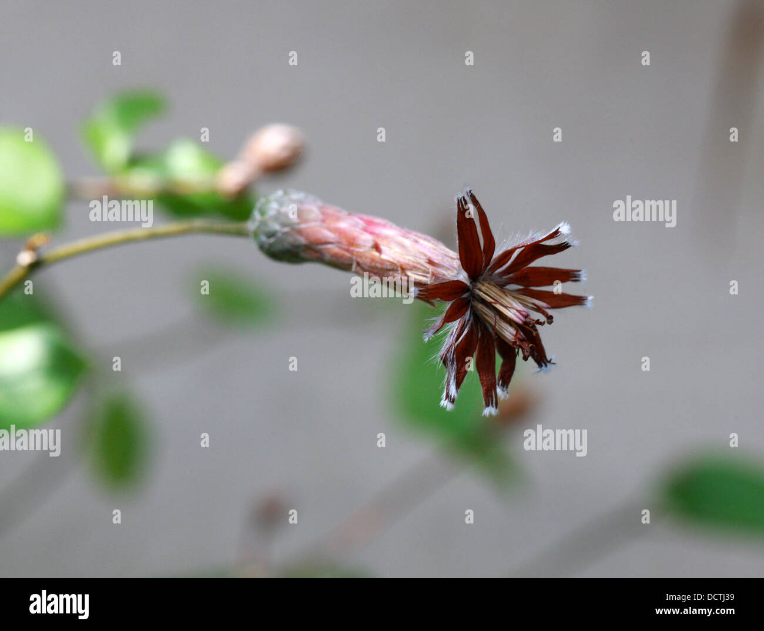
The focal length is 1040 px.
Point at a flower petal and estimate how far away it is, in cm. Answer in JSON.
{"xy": [458, 358], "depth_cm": 10.9}
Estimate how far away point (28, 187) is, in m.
0.129
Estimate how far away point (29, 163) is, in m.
0.130
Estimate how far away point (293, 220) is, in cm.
11.9
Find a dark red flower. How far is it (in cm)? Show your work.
Position in the image: (496, 303)
Edges: (483, 412), (512, 245)
Size in pixels = √((512 − 483)² + (412 − 245)²) = 169 px
True size ≈ 1.8 cm
Depth = focal length × true size / size in pixels = 1040 × 1.8 / 169 = 11.1 cm
